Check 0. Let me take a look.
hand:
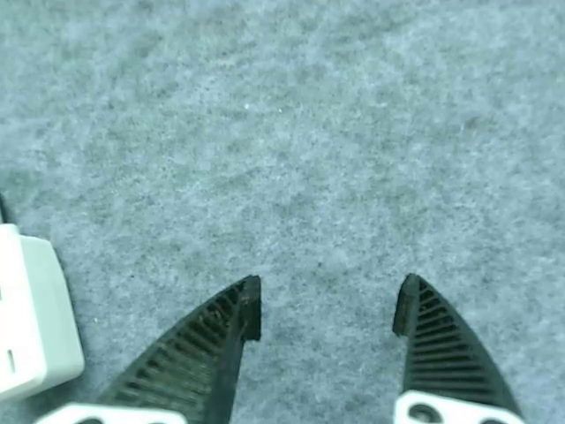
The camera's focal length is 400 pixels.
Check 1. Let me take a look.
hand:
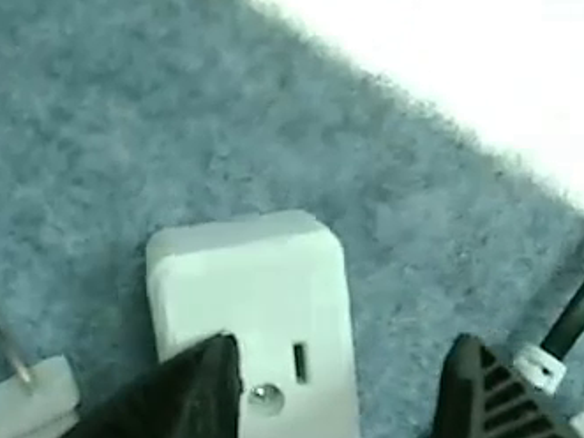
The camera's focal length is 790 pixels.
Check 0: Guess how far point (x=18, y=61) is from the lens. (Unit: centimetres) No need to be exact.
It's 15cm away.

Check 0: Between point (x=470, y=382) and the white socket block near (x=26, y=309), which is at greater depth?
I'd go with the white socket block near (x=26, y=309).

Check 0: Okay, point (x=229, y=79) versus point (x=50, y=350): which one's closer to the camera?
Point (x=50, y=350) is in front.

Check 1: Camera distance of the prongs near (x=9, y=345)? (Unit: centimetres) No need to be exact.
I'd estimate 12cm.

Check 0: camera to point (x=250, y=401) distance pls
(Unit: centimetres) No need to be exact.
It's about 13cm away.

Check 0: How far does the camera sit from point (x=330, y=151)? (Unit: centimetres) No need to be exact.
Roughly 14cm from the viewpoint.

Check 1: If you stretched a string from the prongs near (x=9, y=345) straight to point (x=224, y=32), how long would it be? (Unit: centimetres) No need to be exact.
My estimate is 6cm.

